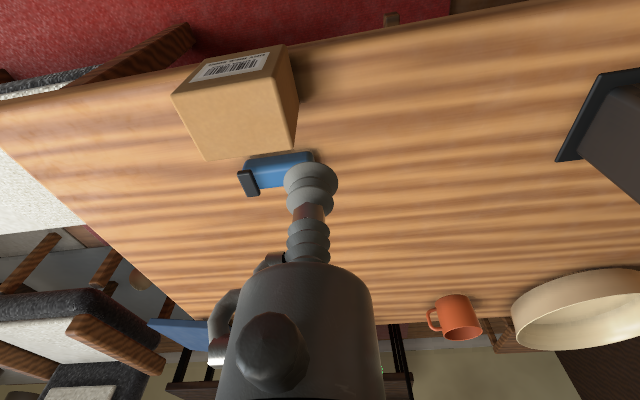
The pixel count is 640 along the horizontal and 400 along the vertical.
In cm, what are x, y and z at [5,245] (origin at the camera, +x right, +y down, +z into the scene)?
(-223.5, 32.3, 194.6)

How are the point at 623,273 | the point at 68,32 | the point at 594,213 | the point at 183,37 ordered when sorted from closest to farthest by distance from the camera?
the point at 594,213, the point at 623,273, the point at 183,37, the point at 68,32

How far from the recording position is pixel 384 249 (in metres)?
0.69

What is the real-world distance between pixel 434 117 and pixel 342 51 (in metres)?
0.18

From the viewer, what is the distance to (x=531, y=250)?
0.70 m

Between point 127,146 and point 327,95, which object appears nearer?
point 327,95

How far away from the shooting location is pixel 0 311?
1424 millimetres

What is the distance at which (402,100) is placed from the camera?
0.43m

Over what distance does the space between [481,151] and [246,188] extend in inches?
16.76

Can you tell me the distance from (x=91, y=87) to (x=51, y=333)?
170.5 cm

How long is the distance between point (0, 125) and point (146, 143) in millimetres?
234

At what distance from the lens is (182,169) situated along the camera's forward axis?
52.3cm

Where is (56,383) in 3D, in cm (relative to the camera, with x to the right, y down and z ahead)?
(-164.6, 114.6, 171.1)

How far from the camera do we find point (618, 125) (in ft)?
1.31

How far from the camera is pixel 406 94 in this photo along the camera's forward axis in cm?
42.2

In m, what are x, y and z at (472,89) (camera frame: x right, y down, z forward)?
(0.232, -0.168, 0.417)

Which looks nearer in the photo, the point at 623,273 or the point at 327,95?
the point at 327,95

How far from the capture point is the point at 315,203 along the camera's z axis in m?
0.11

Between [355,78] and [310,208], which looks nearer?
[310,208]

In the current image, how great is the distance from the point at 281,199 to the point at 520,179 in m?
0.48

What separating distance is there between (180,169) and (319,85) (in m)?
0.31

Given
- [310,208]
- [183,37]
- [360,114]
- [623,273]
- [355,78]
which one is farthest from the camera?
[183,37]

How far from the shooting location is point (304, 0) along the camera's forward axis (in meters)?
0.96
